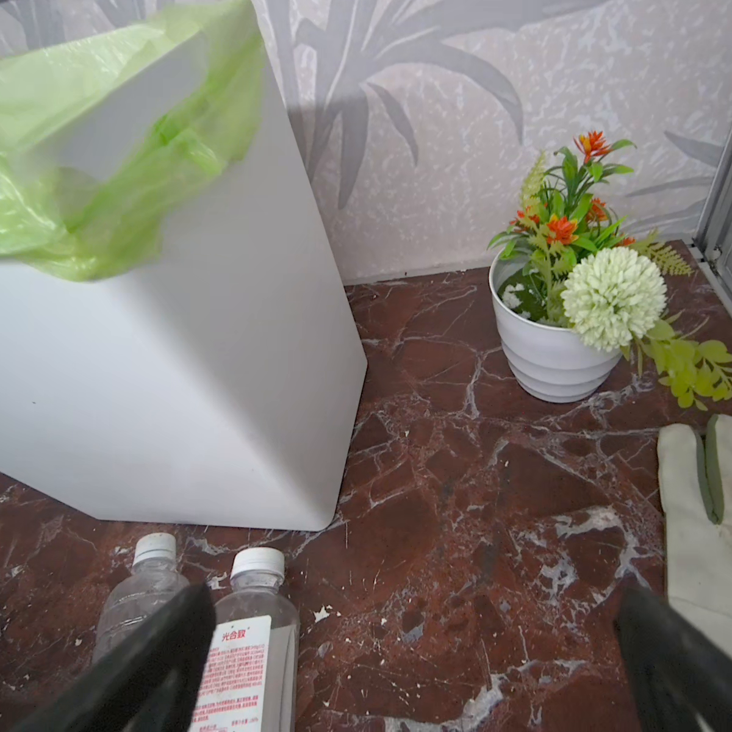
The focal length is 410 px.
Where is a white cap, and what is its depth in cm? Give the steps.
Location: (260, 557)
Edge pixels: (233, 562), (284, 561)
Size in pixels = √((284 - 233)² + (562 - 561)²) = 51 px
Real size ≈ 3.9 cm
Depth = focal length × real size / size in pixels = 410 × 3.9 / 51 = 31.4 cm
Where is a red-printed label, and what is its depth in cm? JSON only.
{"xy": [231, 651], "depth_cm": 28.1}
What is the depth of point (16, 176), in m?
0.127
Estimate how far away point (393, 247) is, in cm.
58.9
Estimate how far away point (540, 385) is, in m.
0.387
